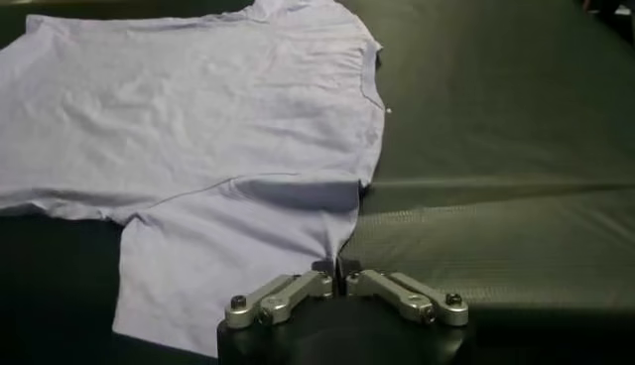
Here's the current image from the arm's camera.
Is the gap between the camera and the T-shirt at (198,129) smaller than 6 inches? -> no
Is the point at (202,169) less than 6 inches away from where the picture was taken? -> no
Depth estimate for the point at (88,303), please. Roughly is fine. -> Looks like 9 inches.
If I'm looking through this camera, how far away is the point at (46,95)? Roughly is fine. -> It's 16 inches away.
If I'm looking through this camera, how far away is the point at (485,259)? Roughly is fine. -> Maybe 9 inches.
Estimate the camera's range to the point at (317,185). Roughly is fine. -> Roughly 10 inches.
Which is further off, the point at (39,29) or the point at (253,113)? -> It's the point at (39,29).
